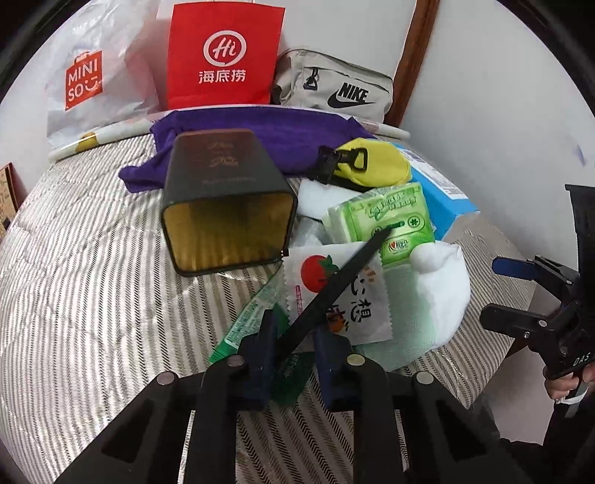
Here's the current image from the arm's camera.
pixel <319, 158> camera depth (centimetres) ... 16
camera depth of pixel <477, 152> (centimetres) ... 45
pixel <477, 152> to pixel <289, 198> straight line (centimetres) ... 68
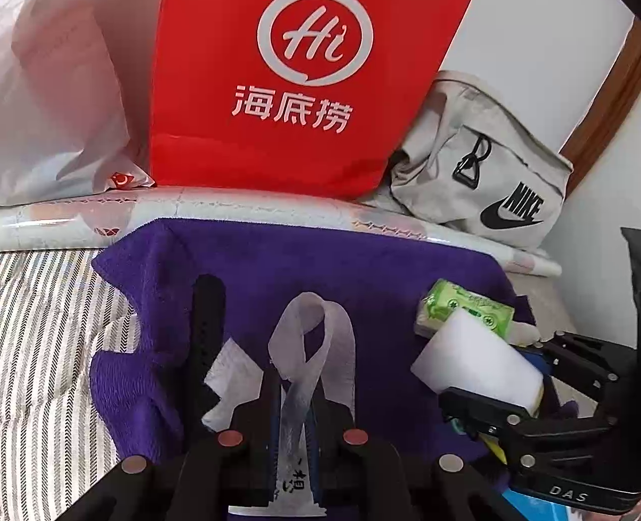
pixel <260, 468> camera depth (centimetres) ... 6
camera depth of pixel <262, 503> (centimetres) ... 6
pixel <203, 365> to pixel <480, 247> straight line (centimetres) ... 30
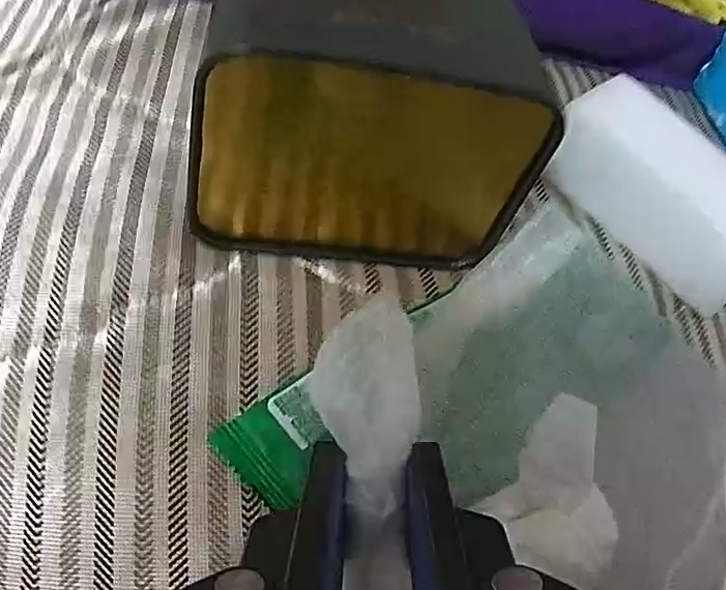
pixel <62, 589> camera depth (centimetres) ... 11
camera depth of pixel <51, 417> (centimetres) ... 13
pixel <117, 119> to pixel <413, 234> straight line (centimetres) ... 10
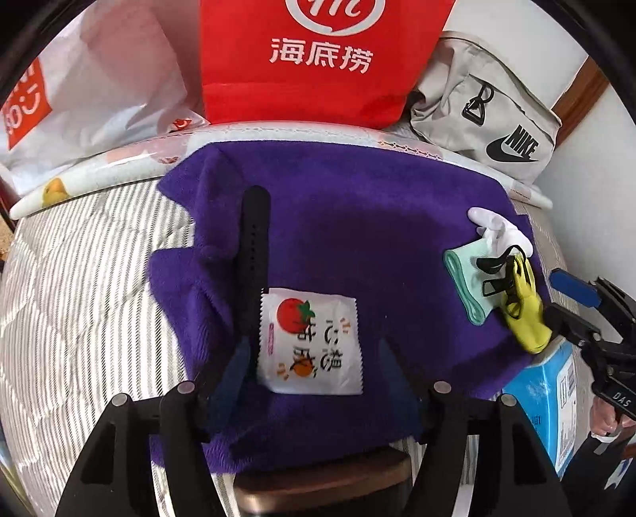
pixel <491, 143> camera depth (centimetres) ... 23
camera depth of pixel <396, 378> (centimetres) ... 9
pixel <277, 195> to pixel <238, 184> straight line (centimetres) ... 3
